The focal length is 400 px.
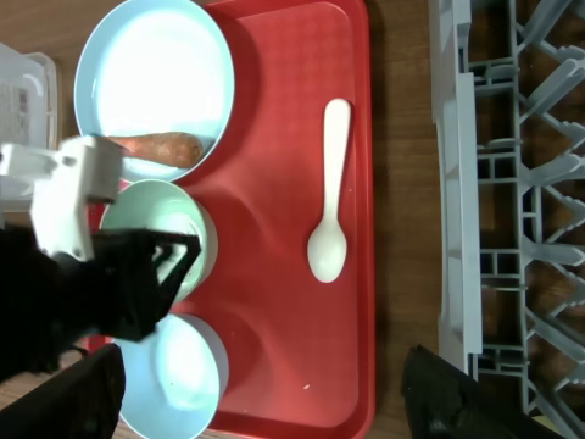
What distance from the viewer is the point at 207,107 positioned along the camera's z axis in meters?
0.389

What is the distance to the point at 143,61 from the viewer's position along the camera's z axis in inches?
16.08

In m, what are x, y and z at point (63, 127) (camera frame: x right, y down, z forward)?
(-0.268, -0.108, 0.443)

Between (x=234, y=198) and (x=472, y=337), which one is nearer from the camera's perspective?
(x=472, y=337)

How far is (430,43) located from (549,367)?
0.268 meters

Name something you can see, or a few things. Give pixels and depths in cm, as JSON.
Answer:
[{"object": "carrot", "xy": [163, 148], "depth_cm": 36.4}, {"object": "dishwasher rack", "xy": [536, 183], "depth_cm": 29.2}]

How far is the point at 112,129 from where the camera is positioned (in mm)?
419

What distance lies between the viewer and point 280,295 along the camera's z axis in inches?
14.42

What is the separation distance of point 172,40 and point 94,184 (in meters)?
0.229

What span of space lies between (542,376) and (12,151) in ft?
1.300

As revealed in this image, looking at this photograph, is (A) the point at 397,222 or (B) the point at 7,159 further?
(A) the point at 397,222

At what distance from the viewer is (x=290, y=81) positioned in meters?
0.369

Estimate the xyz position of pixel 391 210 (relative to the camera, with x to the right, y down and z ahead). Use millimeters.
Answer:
(83, -8, 342)

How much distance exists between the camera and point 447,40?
257 mm

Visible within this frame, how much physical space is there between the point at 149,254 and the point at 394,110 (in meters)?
0.234

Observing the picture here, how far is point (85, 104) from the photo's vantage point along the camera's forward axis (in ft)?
1.347

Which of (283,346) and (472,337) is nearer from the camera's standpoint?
(472,337)

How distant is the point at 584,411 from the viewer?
300 mm
